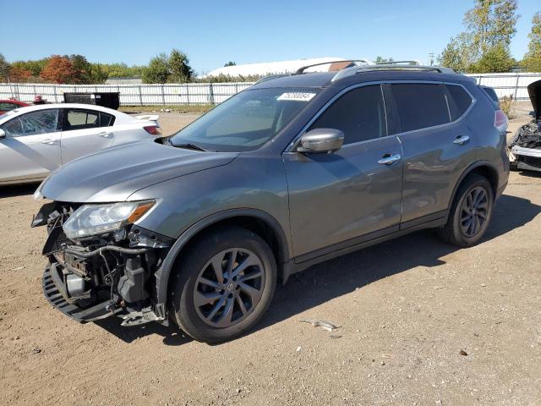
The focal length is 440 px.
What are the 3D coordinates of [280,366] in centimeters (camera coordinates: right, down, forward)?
(6, 109, 290)

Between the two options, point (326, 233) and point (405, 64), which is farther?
point (405, 64)

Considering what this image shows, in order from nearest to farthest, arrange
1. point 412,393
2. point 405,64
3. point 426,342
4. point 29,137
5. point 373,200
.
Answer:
point 412,393 < point 426,342 < point 373,200 < point 405,64 < point 29,137

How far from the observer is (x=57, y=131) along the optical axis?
772cm

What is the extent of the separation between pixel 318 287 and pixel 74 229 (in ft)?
7.20

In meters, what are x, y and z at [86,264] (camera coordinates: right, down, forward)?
(-1.20, 0.40, 2.86)

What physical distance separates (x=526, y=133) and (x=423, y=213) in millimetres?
5482

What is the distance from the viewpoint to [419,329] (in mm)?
3316

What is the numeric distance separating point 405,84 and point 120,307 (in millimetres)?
3228

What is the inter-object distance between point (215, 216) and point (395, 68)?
253 centimetres

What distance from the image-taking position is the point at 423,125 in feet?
13.9

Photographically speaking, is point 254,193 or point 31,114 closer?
point 254,193

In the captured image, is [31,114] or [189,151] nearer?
[189,151]

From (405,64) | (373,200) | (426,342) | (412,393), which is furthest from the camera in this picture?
(405,64)

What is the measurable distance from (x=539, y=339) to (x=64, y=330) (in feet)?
11.6

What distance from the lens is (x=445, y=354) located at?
3000mm

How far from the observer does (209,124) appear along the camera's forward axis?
13.7ft

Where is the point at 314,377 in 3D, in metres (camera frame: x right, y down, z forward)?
(0.28, 1.11, 2.78)

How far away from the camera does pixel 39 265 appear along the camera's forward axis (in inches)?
178

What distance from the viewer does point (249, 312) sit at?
10.6ft

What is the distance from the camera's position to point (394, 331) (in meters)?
3.29

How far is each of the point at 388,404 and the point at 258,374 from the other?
822 mm

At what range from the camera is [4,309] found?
11.9 feet
